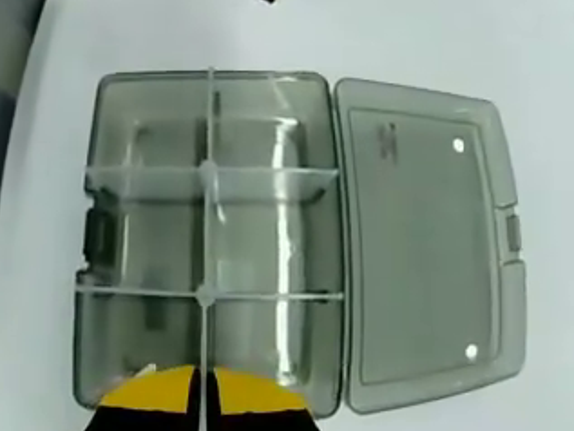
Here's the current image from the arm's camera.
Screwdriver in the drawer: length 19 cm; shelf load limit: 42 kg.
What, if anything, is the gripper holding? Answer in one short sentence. The gripper doesn't appear to be holding anything.
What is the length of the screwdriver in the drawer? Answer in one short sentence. The screwdriver in the drawer is 19 cm long.
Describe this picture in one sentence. An open, see-through grey plastic box with six compartments lies on a white surface, with yellow and black gripper fingers at the bottom edge of the view.
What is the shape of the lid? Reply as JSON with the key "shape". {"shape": "rounded rectangle"}
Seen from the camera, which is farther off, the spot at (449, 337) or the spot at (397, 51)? The spot at (397, 51) is the farther one.
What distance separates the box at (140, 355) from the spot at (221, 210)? Roughly 0.090 m.
